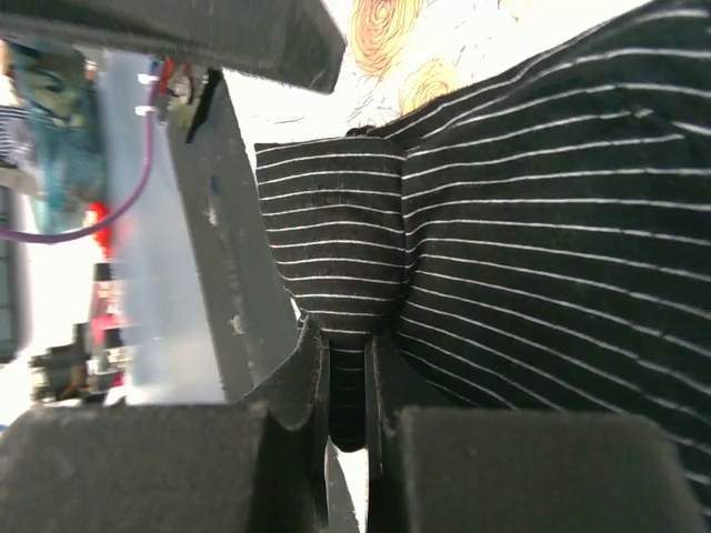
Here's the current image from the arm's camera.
How much distance separates the camera from the spot at (372, 332)?
A) 192 millimetres
B) 121 millimetres
Answer:
B) 121 millimetres
Range to the underwear at (533, 211)?
A) 187 millimetres
B) 93 millimetres
Answer:
B) 93 millimetres
Depth check: which is nearer the camera, the spot at (630, 23) or the spot at (302, 295)?
A) the spot at (630, 23)
B) the spot at (302, 295)
Answer:
A) the spot at (630, 23)
What's the range from the camera to the spot at (467, 311)?
A) 106 millimetres
B) 62 millimetres
C) 36 millimetres
D) 181 millimetres
Answer:
A) 106 millimetres
What is the depth value of the spot at (131, 107)?
A) 2775 millimetres
B) 486 millimetres
C) 1552 millimetres
D) 868 millimetres
Answer:
B) 486 millimetres
Can you tell if the spot at (650, 57) is more than 140 millimetres away from the camera?
A) No
B) Yes
Answer:
A) No
Let me know whether the spot at (217, 334) is farther from the camera than 460 millimetres.
A) No
B) Yes
Answer:
A) No
